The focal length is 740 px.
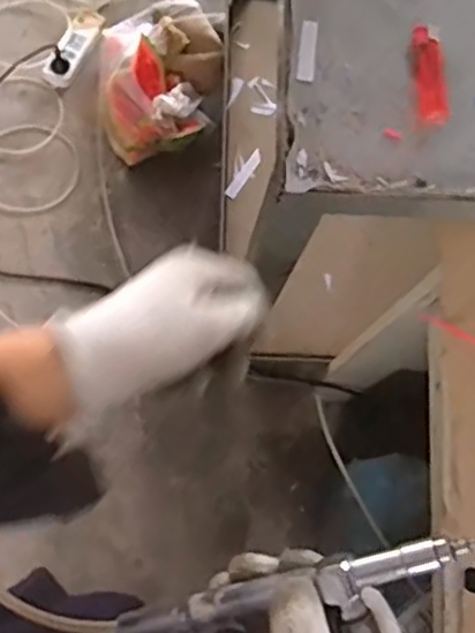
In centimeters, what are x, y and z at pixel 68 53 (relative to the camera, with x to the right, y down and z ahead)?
(-34.9, -54.4, 149.8)

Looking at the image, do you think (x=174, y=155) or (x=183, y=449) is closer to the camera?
(x=183, y=449)

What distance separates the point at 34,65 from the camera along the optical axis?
146.0 cm

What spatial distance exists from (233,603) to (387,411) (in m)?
1.059

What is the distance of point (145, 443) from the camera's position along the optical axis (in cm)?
128.8

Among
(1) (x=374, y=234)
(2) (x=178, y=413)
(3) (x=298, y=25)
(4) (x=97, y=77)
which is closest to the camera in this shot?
(3) (x=298, y=25)

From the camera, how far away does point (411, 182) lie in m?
0.563

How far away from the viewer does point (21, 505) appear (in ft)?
1.245

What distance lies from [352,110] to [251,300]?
23.9cm

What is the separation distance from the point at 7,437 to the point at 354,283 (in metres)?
0.889

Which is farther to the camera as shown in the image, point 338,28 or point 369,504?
point 369,504

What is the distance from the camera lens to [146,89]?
1380 millimetres

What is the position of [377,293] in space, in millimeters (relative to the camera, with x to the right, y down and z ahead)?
(218, -37, 1162)

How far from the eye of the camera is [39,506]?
381 millimetres

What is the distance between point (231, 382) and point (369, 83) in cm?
83.6

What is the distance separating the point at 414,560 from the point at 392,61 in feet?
1.429

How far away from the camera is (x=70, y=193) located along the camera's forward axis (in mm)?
1480

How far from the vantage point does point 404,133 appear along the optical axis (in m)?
0.571

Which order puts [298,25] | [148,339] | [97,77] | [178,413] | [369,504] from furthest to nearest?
[97,77]
[178,413]
[369,504]
[298,25]
[148,339]

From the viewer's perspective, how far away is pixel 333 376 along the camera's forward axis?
3.837 ft

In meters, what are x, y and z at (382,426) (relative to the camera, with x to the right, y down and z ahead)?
(0.254, 0.191, 1.323)

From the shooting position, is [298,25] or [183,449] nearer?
[298,25]

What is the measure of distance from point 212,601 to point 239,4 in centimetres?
122.2
